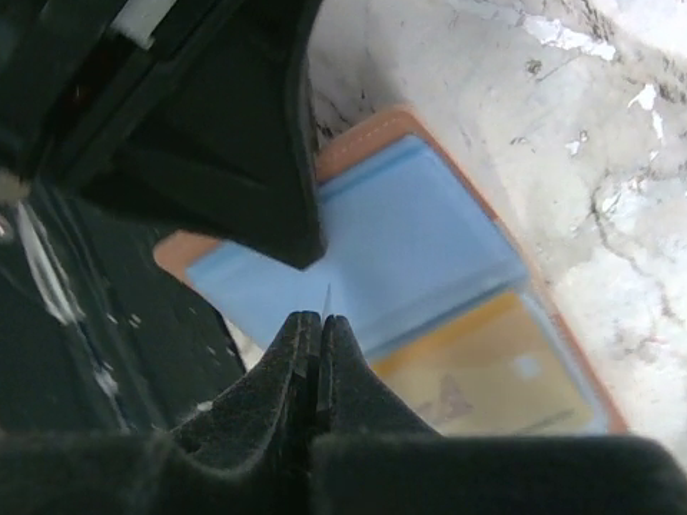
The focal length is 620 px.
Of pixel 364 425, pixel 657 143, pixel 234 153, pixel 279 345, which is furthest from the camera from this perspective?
pixel 657 143

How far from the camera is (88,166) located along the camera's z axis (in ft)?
0.465

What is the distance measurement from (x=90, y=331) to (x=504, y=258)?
0.178m

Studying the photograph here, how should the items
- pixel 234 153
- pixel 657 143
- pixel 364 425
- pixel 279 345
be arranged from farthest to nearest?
1. pixel 657 143
2. pixel 234 153
3. pixel 279 345
4. pixel 364 425

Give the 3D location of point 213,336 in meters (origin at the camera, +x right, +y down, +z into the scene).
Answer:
(-0.054, 0.033, 0.258)

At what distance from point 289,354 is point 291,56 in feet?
0.202

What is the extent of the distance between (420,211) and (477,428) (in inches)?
3.46

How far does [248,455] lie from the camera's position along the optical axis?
69 millimetres

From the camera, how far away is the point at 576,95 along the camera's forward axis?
21.0cm

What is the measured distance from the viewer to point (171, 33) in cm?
11.6

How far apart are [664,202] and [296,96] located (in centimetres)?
13.9

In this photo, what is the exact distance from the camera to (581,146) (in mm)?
213

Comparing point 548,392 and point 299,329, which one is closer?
point 299,329

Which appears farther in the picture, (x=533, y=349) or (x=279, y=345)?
(x=533, y=349)

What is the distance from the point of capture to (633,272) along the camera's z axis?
21.6 cm

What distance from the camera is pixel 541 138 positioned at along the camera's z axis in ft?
0.706

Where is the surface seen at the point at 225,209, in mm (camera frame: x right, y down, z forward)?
(-33, -14, 175)

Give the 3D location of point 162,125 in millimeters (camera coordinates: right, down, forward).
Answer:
(-44, -32, 149)

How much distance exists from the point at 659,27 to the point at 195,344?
208 millimetres

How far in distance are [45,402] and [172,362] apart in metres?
0.067

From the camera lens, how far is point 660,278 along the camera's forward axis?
0.703 feet

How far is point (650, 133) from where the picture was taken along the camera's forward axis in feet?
0.679
